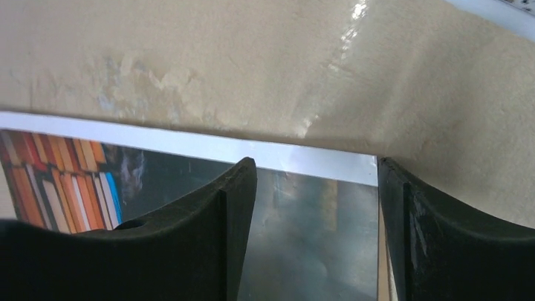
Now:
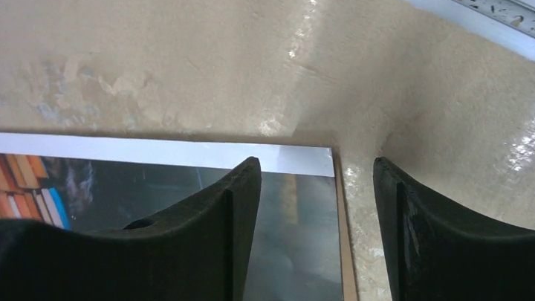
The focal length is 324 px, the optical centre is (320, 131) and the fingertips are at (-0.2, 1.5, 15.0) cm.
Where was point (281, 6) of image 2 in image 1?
[320, 6]
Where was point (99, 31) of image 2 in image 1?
[153, 29]
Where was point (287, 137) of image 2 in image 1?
[320, 139]
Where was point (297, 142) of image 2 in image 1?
[330, 145]
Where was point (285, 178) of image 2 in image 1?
[327, 183]
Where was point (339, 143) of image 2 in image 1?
[372, 148]
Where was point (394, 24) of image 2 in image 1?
[436, 25]
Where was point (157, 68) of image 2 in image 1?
[201, 65]
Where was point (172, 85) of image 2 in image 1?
[214, 82]
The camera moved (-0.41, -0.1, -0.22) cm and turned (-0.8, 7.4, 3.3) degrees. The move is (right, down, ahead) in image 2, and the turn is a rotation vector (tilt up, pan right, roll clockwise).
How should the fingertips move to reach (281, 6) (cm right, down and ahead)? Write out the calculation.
Same point in image 1: (320, 6)
Lens distortion: small, but the shift is too small to rely on once the turn is undone
Estimated depth: about 14.7 cm
Right of the camera = (x - centre x) * depth / focal length = (281 - 320) * 14.7 / 324 = -1.8 cm
Down from the camera = (y - centre y) * depth / focal length = (6 - 131) * 14.7 / 324 = -5.7 cm
From the fingertips = (right, down, depth) - fingertips = (-1.8, -5.7, 14.7) - (-0.2, 1.5, 15.0) = (-1.6, -7.2, -0.3) cm
Would closing now pinch that exact spot? no
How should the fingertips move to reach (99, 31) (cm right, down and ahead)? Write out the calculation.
Same point in image 1: (153, 29)
Lens distortion: small, but the shift is too small to rely on once the turn is undone
Estimated depth: about 18.4 cm
Right of the camera: about -12.7 cm
Down from the camera: about -5.7 cm
From the fingertips = (right, down, depth) - fingertips = (-12.7, -5.7, 18.4) - (-0.2, 1.5, 15.0) = (-12.5, -7.2, 3.4) cm
Would closing now pinch that exact spot? no
